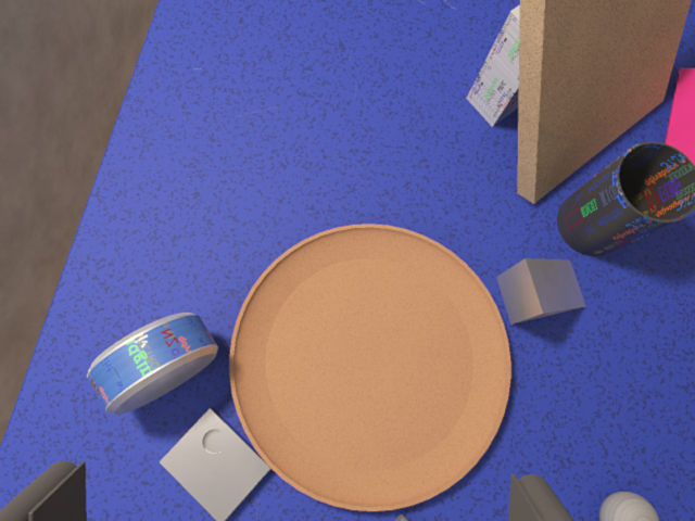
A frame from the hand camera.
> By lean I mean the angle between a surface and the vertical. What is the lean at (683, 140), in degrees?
67
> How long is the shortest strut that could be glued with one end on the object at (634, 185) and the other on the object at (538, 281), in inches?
0.4
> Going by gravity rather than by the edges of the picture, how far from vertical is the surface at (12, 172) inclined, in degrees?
0
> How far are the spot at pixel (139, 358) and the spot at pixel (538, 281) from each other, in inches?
11.2
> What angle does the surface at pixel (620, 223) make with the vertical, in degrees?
0
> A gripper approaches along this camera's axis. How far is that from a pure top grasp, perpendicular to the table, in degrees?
14
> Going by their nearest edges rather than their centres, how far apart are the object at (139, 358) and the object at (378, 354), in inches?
0.4
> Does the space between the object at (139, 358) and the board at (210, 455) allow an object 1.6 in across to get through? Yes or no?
No.
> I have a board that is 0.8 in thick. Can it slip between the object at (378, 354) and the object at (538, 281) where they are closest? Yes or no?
No.
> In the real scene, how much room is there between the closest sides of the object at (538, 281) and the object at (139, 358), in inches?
9.2
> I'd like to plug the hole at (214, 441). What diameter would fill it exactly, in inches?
0.7
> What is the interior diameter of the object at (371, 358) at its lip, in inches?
8.4
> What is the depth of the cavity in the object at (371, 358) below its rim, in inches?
0.5
